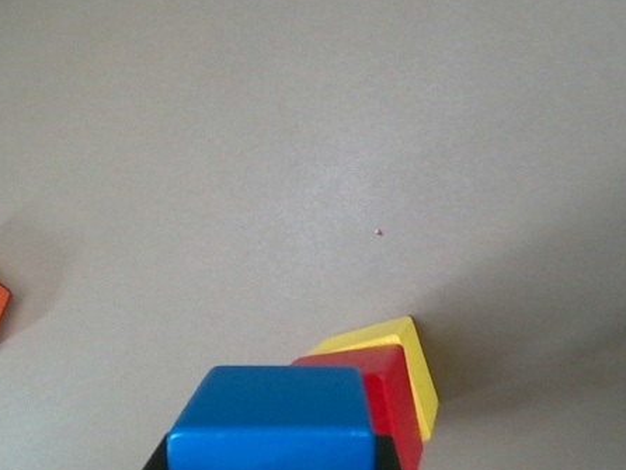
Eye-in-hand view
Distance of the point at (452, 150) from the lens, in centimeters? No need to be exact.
27 centimeters, roughly.
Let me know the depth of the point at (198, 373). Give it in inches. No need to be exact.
Its depth is about 12 inches.
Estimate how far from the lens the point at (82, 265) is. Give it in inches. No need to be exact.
Approximately 13 inches.
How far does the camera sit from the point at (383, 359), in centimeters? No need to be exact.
It's roughly 21 centimeters from the lens.
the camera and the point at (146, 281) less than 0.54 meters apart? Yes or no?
Yes.
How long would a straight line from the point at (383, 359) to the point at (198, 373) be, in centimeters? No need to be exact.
Just about 15 centimeters.
